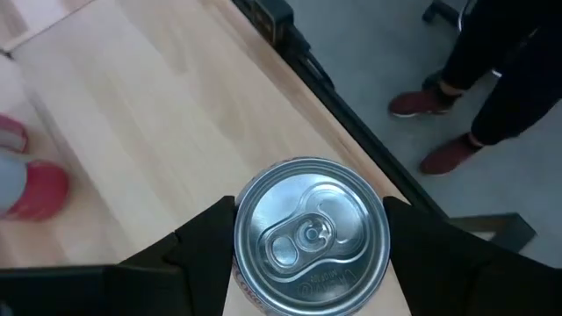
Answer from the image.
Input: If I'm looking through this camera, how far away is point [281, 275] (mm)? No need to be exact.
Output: 101 mm.
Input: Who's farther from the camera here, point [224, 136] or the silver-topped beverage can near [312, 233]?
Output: Point [224, 136].
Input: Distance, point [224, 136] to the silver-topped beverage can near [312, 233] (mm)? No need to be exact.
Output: 191 mm.
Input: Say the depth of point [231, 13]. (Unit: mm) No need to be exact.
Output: 366 mm.
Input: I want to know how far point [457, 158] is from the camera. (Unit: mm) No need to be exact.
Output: 1035 mm.
